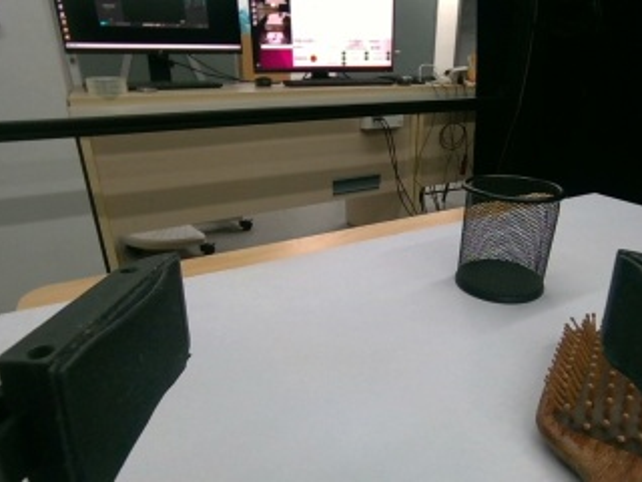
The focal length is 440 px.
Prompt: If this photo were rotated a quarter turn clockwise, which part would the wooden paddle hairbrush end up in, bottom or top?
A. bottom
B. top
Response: A.

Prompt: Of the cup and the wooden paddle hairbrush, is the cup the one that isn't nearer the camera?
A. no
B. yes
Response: B.

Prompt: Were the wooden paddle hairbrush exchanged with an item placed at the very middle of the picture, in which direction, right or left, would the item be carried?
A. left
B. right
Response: B.

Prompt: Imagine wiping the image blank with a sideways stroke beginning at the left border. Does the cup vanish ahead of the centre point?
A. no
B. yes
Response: A.

